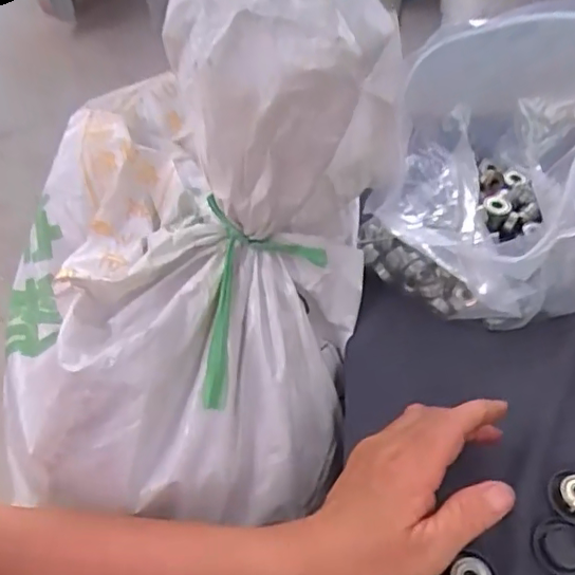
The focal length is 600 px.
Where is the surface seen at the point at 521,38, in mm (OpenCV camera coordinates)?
(152, -162, 399)

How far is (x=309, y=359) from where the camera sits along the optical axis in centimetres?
43.4

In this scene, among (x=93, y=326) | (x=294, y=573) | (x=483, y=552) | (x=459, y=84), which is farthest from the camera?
(x=459, y=84)

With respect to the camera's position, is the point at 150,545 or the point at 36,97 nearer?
the point at 150,545

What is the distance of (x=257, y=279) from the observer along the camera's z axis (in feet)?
1.318

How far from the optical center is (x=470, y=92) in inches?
18.14

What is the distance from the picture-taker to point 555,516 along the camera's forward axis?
36.6cm

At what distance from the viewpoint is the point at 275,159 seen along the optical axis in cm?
36.7

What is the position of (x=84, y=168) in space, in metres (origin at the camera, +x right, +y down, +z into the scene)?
(-0.156, -0.091, 0.456)

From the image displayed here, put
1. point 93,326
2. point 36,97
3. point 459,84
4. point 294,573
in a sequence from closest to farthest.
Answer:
point 294,573 < point 93,326 < point 459,84 < point 36,97

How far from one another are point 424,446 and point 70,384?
0.693ft

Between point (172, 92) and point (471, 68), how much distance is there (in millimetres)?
241

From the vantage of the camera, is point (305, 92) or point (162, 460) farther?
point (162, 460)

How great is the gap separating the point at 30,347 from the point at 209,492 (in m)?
0.167

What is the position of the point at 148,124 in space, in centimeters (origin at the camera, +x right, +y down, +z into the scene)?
(-11.9, -14.0, 51.2)

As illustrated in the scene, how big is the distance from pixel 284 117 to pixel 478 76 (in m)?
0.180

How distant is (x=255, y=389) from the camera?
40.5 cm

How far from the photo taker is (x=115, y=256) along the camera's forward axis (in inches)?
16.99

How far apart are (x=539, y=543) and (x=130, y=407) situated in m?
0.254

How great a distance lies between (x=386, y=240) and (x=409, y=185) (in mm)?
61

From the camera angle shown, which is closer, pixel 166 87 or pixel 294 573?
pixel 294 573

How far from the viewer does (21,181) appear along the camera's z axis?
1231 millimetres

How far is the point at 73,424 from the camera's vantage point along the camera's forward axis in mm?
366
